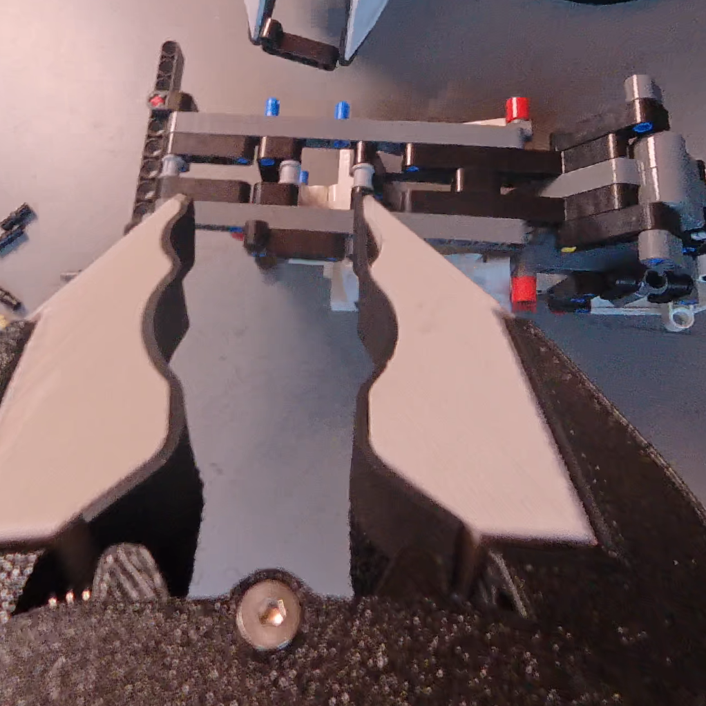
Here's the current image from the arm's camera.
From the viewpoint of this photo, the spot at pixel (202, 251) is 9 inches away.
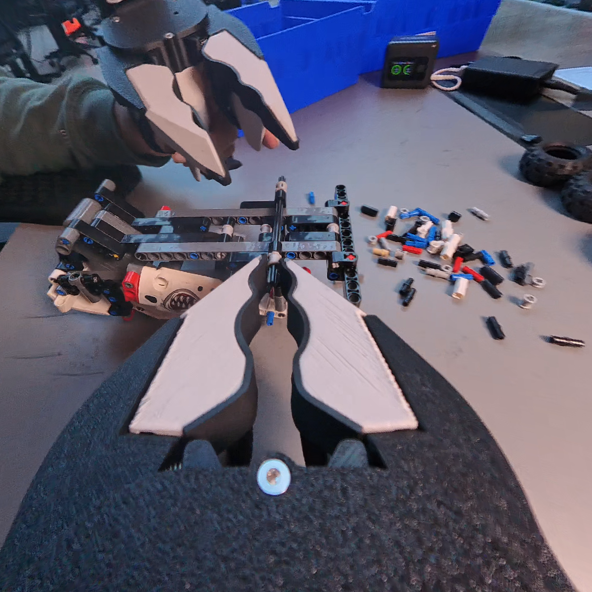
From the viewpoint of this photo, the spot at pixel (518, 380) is 7 inches away.
